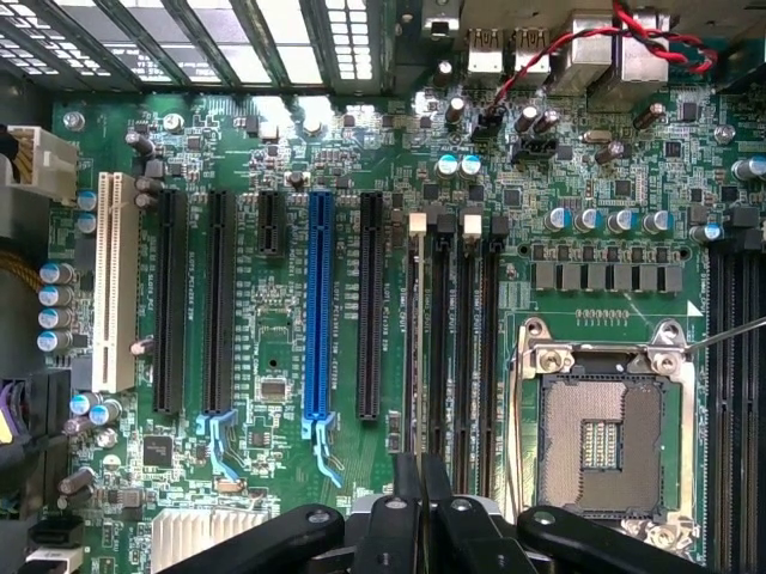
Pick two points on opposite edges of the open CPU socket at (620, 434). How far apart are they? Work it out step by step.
Physical size ≈ 7.8 cm
Endpoints: (508, 433), (694, 436)
Size in pixels = √((694 - 508)² + (436 - 433)²) = 186 px
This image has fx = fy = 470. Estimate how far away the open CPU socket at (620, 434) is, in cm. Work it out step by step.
Depth = focal length · physical size / size in pixels = 470 · 7.8 / 186 = 19.7 cm
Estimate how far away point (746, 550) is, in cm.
19.1
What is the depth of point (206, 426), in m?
0.185
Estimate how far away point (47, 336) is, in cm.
18.8
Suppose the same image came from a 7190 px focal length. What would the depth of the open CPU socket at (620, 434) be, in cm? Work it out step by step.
Depth = focal length · physical size / size in pixels = 7190 · 7.8 / 186 = 301.5 cm
